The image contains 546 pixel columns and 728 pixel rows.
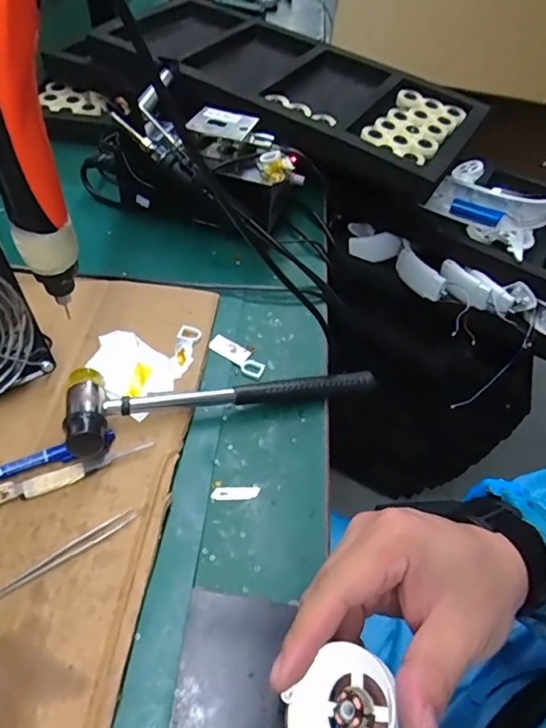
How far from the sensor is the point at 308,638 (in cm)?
22.0

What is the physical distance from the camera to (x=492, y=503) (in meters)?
0.30

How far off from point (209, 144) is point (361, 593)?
49.3 centimetres

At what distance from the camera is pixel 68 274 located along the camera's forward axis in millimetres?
332

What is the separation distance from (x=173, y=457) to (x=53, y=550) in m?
0.10

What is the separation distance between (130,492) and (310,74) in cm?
57.8

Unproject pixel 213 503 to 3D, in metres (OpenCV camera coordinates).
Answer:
(-0.046, 0.109, 0.383)

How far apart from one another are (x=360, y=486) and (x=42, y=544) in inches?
37.31

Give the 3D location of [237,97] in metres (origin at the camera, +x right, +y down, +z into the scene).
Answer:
(-0.040, -0.309, 0.568)

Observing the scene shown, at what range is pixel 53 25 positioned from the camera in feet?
2.56

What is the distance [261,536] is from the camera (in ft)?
1.21

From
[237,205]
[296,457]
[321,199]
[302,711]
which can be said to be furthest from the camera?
[321,199]

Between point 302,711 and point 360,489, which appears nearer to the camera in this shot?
point 302,711

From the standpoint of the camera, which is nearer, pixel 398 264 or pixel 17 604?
pixel 17 604

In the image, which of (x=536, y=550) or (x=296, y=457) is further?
(x=296, y=457)

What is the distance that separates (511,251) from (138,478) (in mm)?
558

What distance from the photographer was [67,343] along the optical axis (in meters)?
0.45

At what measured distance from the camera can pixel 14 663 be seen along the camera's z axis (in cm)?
29.9

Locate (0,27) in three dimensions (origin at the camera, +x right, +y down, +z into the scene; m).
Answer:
(-0.117, -0.145, 0.212)

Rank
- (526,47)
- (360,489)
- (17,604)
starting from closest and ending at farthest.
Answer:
(17,604)
(526,47)
(360,489)

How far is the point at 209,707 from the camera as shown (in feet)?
0.98

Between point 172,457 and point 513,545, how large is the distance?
0.801 feet

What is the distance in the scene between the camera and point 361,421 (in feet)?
3.00
